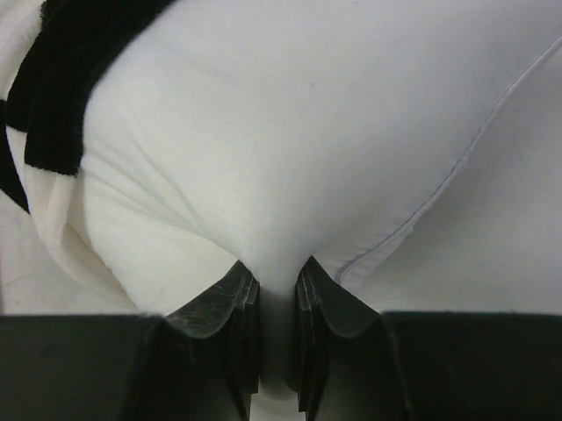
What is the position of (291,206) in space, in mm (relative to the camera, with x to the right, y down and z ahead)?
(5, -1, 131)

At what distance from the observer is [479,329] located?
3.3cm

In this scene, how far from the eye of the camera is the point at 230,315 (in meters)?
0.077

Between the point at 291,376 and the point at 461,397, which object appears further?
the point at 291,376

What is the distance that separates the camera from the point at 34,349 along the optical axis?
3.1 centimetres

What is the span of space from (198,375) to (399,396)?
0.80 inches

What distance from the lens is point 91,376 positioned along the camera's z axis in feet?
0.097

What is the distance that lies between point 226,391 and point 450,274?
0.242 meters

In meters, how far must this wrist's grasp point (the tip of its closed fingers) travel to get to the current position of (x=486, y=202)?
0.185

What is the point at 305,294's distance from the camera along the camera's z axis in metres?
0.094

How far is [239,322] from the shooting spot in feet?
0.234

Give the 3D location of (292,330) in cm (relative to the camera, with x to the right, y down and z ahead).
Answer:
(0.4, 3.8, 10.8)

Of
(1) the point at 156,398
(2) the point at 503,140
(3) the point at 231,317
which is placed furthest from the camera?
(2) the point at 503,140

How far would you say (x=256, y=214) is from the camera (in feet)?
0.418

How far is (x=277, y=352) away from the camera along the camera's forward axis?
0.358 feet

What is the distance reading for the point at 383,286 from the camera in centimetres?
25.7

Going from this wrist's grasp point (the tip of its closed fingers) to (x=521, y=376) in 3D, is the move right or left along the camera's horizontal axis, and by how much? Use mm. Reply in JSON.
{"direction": "right", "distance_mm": 24}

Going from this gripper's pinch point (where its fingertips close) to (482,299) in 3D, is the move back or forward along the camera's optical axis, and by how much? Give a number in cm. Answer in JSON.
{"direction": "forward", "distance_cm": 10.5}

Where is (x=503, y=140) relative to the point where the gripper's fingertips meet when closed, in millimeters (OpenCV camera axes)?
(159, -67, 89)

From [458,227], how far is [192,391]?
0.849 ft

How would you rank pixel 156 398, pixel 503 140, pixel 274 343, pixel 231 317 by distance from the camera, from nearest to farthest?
pixel 156 398
pixel 231 317
pixel 274 343
pixel 503 140

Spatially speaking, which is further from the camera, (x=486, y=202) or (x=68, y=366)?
(x=486, y=202)

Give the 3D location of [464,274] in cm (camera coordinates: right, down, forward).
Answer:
(13.8, 4.9, 25.5)

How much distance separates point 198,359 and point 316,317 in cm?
4.7

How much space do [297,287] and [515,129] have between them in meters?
0.222

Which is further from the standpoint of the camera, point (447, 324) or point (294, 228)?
point (294, 228)
